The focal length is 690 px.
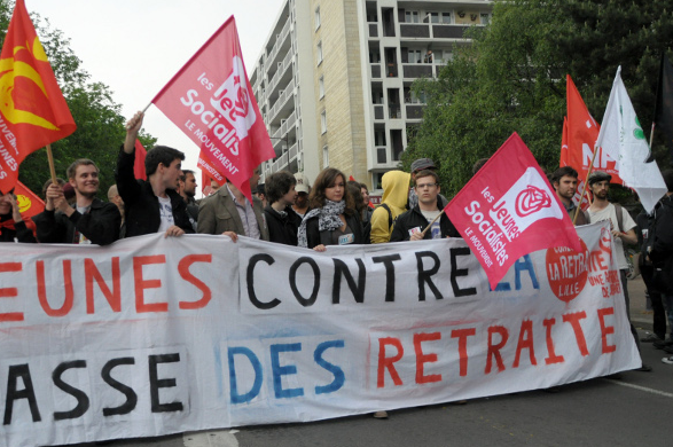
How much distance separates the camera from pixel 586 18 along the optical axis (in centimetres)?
2245

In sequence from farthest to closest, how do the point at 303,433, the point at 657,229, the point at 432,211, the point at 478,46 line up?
the point at 478,46
the point at 657,229
the point at 432,211
the point at 303,433

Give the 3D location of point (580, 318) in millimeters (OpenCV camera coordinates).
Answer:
(2120, 823, 6124)

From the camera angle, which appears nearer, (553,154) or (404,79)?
(553,154)

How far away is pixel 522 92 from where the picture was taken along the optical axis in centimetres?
2751

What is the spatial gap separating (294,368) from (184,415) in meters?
0.85

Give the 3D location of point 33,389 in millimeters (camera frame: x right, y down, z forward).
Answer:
(-2020, 1106, 4475)

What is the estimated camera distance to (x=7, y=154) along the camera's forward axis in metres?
4.93

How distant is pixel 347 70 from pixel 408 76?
4.16 metres

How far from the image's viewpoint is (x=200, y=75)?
17.1 ft

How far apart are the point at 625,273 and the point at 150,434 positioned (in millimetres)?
4644

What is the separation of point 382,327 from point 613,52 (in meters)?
19.1

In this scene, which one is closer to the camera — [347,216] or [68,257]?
[68,257]

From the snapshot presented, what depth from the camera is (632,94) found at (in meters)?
20.7

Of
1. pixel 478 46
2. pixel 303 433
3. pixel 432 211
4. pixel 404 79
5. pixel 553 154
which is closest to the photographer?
pixel 303 433

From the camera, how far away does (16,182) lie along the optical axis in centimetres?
521

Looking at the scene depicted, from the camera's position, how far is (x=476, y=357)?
221 inches

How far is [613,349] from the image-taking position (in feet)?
20.6

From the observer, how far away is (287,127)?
64.1 m

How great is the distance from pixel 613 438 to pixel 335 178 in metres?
2.90

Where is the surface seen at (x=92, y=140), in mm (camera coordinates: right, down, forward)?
(-12512, -4260, 34408)

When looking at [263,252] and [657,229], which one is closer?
[263,252]

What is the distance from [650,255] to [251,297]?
438cm
